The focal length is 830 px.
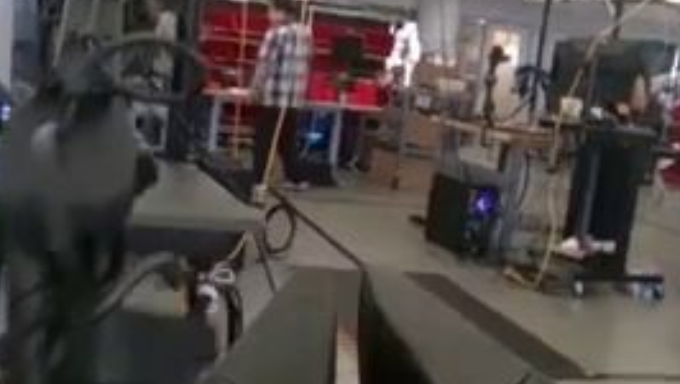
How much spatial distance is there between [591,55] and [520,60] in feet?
1.90

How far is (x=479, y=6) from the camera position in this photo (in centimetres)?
536.6

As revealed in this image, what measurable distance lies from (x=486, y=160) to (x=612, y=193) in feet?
2.68

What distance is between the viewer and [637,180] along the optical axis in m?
4.89

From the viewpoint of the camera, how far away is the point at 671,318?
4400 mm

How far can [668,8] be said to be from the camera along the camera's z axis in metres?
5.50

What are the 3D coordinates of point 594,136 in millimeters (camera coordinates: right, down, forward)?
(1438, -317, 4821)

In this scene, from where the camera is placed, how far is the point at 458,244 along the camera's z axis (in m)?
5.13

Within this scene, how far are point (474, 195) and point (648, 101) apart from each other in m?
1.13

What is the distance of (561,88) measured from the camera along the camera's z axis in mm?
5083

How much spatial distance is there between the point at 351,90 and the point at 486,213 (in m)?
1.14

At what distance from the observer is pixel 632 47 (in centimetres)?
489.9

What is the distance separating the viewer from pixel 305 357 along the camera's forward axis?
0.255 feet

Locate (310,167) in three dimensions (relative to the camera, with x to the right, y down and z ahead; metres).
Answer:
(-0.206, -0.165, 5.506)

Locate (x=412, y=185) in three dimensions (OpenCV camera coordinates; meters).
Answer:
(0.476, -0.047, 5.595)

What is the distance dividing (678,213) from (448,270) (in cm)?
187.1

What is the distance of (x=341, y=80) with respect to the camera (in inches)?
207.25
